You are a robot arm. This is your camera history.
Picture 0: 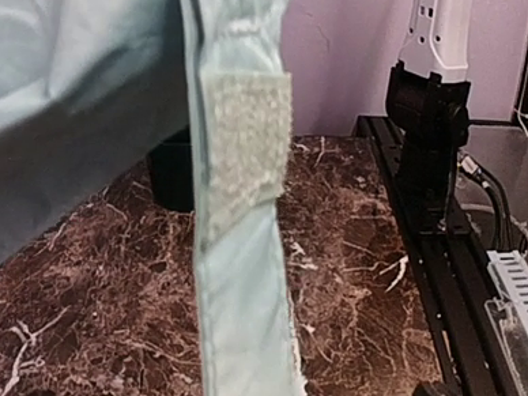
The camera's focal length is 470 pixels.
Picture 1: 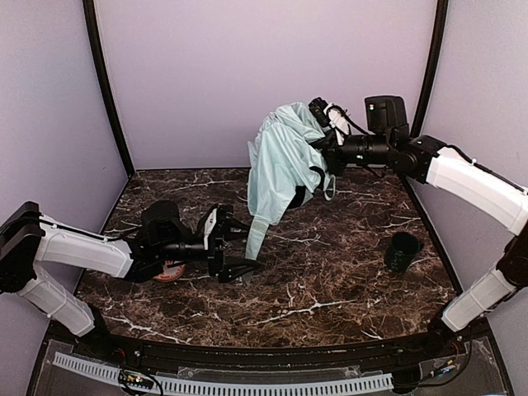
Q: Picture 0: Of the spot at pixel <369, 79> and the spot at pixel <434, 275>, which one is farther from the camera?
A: The spot at pixel <369, 79>.
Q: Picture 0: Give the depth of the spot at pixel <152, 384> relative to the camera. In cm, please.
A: 31.9 centimeters.
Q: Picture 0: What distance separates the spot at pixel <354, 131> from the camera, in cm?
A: 74.7 centimeters.
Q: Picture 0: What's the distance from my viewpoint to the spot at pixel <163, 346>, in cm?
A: 35.0 centimeters.
